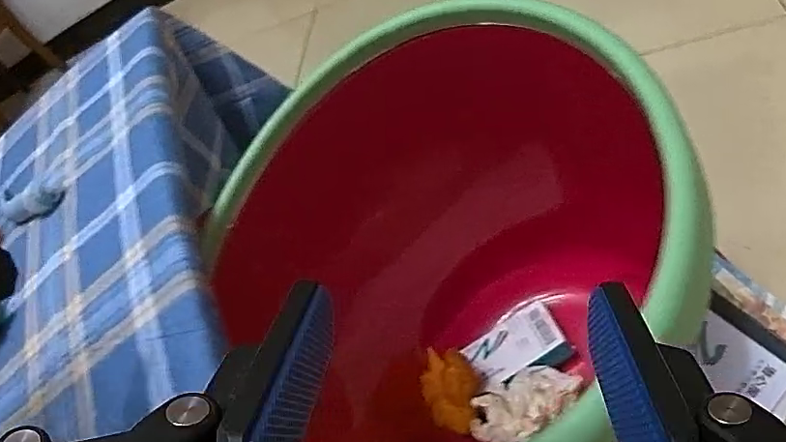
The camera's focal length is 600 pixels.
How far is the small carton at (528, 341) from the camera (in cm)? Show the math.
Physical span ≈ 6.7 cm
Opposite edges: (477, 370), (558, 325)
Span in pixels = sqrt((558 - 477)^2 + (370 - 325)^2) = 93 px
Distance = focal length * physical span / span in pixels = 600 * 6.7 / 93 = 43.2 cm
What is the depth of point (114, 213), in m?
0.273
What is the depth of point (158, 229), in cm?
24.8
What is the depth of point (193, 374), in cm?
18.6
